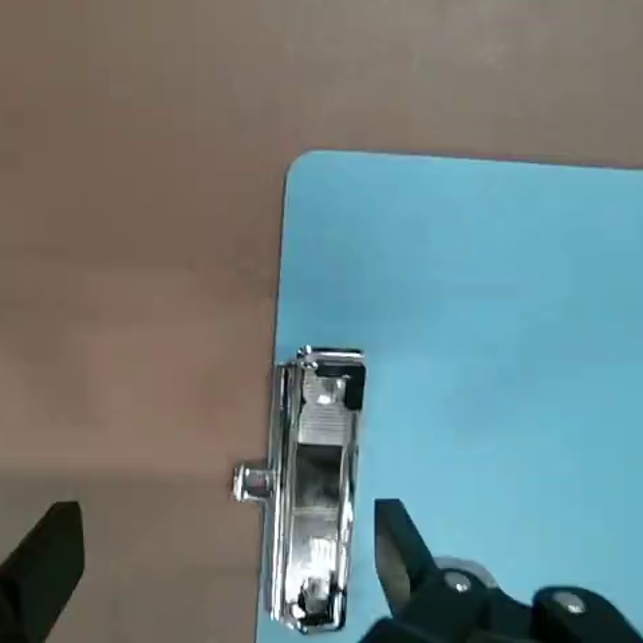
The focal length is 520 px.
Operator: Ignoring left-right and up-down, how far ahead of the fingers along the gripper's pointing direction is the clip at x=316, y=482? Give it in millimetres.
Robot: Approx. 15 mm
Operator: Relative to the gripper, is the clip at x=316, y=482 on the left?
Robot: No
